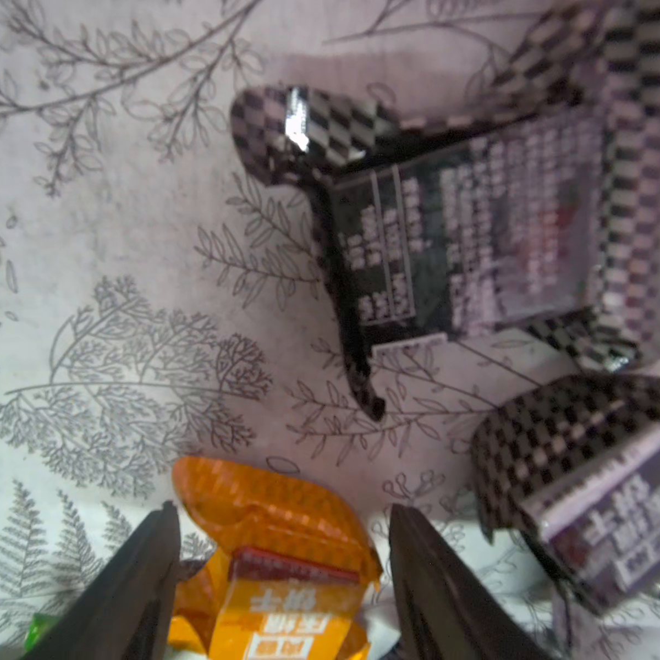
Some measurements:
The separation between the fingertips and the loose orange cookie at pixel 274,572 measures 11 millimetres.
